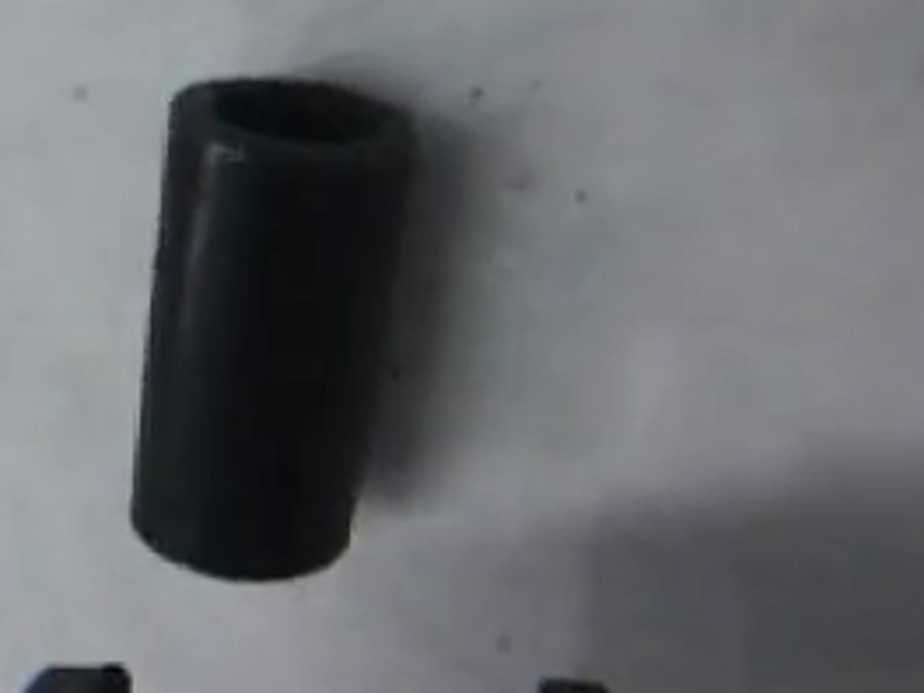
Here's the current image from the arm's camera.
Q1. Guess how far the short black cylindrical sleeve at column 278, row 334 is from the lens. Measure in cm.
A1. It's about 12.2 centimeters away.

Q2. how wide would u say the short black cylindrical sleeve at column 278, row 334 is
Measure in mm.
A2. 18 millimeters or so.

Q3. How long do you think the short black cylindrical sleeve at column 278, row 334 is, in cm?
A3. About 3.8 centimeters, I think.

